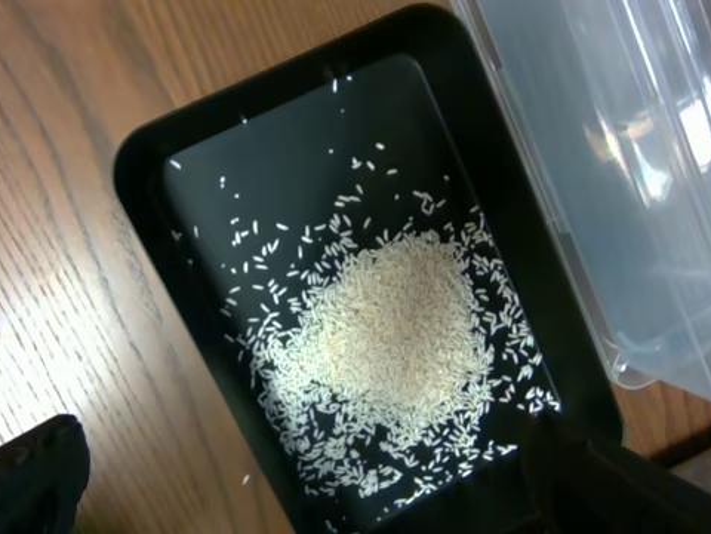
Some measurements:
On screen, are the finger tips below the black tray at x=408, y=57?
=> Yes.
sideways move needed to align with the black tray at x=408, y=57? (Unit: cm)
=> 5.9 centimetres to the right.
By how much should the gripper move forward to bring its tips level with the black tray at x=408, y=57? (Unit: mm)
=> 218 millimetres.
